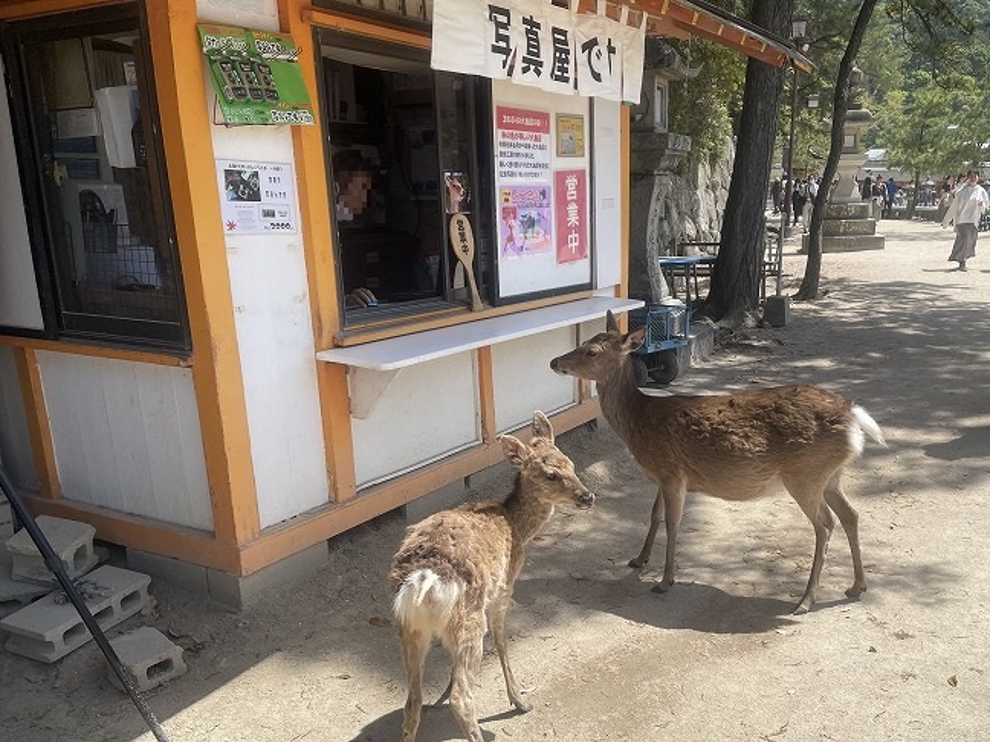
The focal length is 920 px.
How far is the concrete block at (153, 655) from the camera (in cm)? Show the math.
Endpoints: (135, 628), (164, 684)
True span ≈ 26.2 cm
Apparent span = √((164 − 135)² + (684 − 628)²) = 63 px
Distance from the camera = focal length × true span ÷ apparent span = 920 × 26.2 ÷ 63 = 382.6 cm
